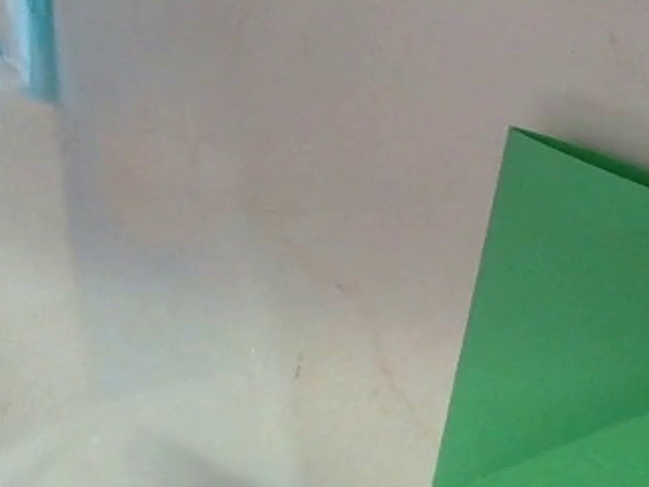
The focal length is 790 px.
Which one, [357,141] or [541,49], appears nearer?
[541,49]

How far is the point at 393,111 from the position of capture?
0.577 ft

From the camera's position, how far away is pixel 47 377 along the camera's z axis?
0.441 metres

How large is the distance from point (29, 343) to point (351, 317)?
1.045 ft

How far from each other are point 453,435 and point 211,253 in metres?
0.117

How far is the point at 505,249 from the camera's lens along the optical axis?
151 mm

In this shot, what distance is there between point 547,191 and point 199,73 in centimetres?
14.1

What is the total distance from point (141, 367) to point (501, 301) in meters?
0.204

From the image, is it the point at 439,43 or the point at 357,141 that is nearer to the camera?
the point at 439,43

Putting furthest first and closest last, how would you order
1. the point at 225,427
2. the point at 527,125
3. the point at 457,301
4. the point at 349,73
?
the point at 225,427 → the point at 349,73 → the point at 457,301 → the point at 527,125

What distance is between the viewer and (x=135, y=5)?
0.284 metres

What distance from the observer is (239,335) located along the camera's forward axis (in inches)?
9.82

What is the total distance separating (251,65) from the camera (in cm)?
22.5

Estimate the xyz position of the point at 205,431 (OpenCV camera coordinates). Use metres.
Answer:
(-0.041, 0.066, 0.279)

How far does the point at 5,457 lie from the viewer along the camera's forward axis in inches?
22.12

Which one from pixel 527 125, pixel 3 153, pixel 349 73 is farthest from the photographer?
pixel 3 153

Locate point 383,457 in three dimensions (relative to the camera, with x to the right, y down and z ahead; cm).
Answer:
(1.5, 5.3, 19.2)

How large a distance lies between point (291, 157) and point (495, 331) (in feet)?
0.268

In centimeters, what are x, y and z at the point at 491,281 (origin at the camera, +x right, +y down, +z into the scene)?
(3.3, 0.8, 15.5)

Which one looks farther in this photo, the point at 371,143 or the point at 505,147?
the point at 371,143

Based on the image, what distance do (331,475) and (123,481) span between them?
179mm

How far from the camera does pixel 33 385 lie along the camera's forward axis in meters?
0.468

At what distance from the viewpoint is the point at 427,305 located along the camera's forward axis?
6.80 inches
